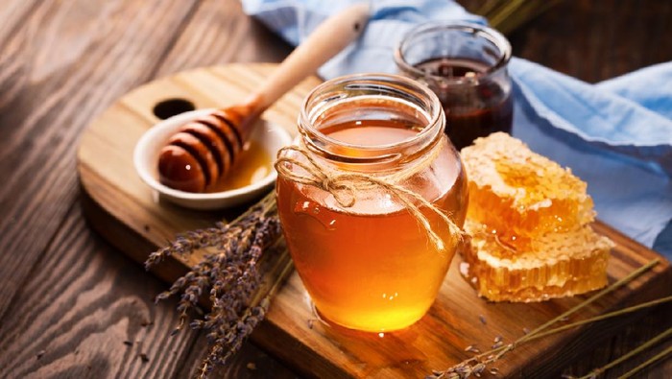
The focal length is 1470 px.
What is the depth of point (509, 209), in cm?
71.6
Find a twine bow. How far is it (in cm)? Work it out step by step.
Location: (359, 182)
Opposite edges: (278, 157), (463, 232)
Size in the image = sqrt((463 - 278)^2 + (232 - 157)^2) = 200 px
Physical size ≈ 8.7 cm
Depth = focal length * physical size / size in the image = 1470 * 8.7 / 200 = 63.9 cm
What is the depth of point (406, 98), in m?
0.684
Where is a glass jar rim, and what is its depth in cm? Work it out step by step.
Location: (378, 84)
Opposite edges: (300, 115), (442, 109)
Size in the image = sqrt((442 - 300)^2 + (115 - 109)^2) = 142 px
Physical size ≈ 6.4 cm
Depth = focal length * physical size / size in the image = 1470 * 6.4 / 142 = 66.3 cm
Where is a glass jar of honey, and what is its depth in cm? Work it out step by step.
Location: (372, 201)
Opposite edges: (372, 74), (373, 331)
Size in the image = sqrt((373 - 372)^2 + (331 - 74)^2) = 257 px
Physical size ≈ 11.6 cm
Depth = focal length * physical size / size in the image = 1470 * 11.6 / 257 = 66.4 cm
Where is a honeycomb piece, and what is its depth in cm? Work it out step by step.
Location: (535, 264)
Opposite edges: (460, 268), (606, 262)
Size in the image = sqrt((606 - 460)^2 + (268 - 262)^2) = 146 px
Physical size ≈ 7.2 cm
Depth = focal length * physical size / size in the image = 1470 * 7.2 / 146 = 72.5 cm
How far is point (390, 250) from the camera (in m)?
0.656
